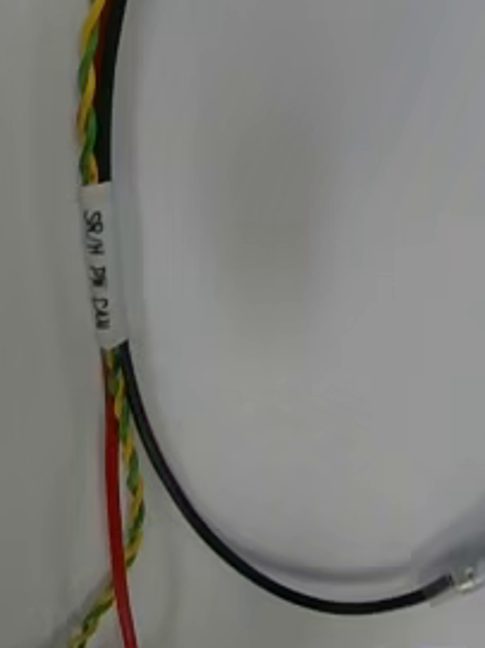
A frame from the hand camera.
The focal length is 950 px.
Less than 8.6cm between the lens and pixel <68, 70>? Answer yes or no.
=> no
